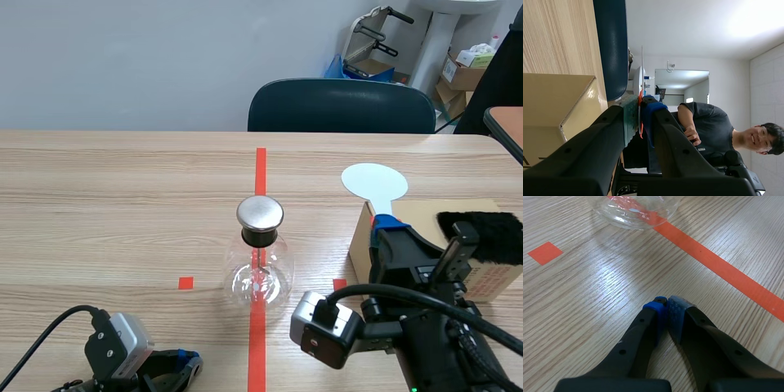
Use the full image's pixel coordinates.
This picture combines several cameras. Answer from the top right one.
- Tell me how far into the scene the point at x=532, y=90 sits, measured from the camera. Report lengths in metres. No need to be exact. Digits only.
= 0.17
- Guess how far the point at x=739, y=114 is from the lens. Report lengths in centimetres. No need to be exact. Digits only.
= 260
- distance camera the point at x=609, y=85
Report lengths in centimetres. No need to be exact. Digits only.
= 60
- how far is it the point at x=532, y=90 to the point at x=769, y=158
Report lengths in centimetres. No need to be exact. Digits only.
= 275
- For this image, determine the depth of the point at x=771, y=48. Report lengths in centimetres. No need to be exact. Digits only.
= 221
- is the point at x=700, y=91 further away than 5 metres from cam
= No
